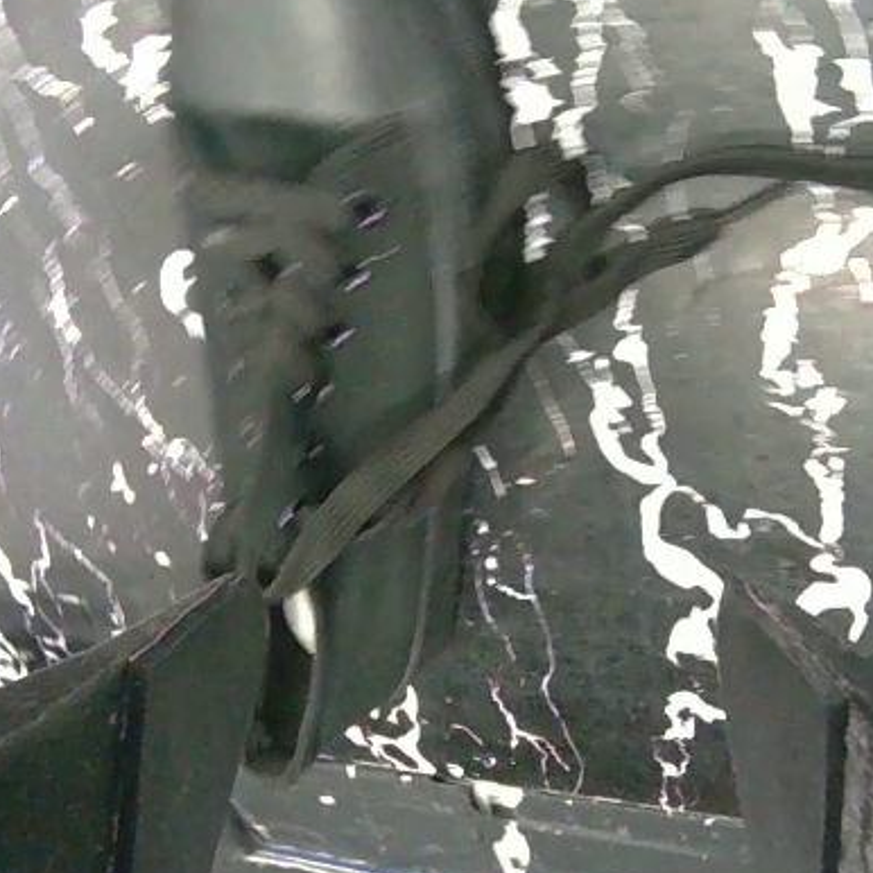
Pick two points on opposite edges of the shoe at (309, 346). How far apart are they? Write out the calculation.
Actual size: about 7.5 cm
Edges: (212, 354), (489, 332)
Size in the image = sqrt((489 - 212)^2 + (354 - 332)^2) = 278 px
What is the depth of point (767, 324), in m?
0.251
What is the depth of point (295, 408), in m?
0.249
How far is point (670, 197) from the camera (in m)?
0.244
